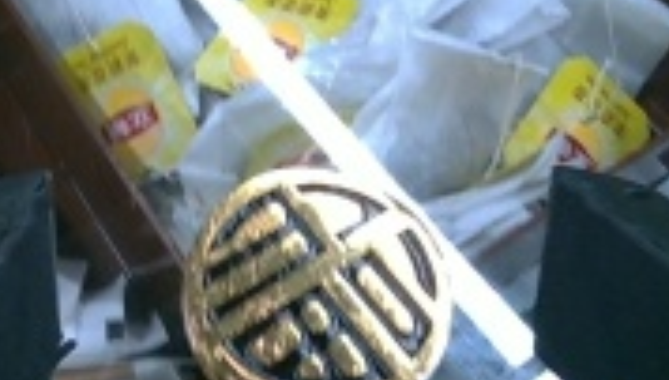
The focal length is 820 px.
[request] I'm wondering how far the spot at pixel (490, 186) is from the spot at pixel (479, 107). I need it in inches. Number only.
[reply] 0.9
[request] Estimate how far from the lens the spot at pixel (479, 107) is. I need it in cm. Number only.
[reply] 16.9
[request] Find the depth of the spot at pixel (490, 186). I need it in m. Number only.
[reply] 0.153
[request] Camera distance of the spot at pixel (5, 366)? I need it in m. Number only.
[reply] 0.079
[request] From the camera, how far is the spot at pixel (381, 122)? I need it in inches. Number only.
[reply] 6.3
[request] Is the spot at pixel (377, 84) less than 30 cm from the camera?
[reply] Yes
